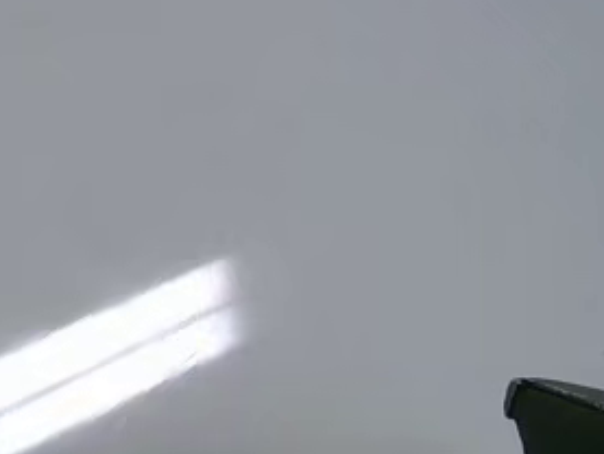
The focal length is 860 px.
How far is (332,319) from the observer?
16.9cm

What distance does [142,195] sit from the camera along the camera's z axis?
0.161 m

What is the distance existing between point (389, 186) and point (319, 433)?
0.201 ft

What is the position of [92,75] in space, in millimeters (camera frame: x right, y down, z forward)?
(-41, -30, 168)

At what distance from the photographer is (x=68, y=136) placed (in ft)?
0.520

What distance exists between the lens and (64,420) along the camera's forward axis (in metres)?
0.132

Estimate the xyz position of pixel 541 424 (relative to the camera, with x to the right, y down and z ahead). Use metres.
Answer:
(0.028, 0.023, 0.104)

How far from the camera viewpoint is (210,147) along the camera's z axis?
17.4cm

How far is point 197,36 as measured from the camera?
18.6 cm

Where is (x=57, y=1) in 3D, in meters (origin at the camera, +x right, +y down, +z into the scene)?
(-0.049, -0.045, 0.172)

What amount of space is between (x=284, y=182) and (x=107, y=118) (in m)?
0.038

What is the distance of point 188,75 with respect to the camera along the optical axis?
18.0 cm

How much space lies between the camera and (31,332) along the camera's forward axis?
5.38 inches

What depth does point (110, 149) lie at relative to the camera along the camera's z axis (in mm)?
162
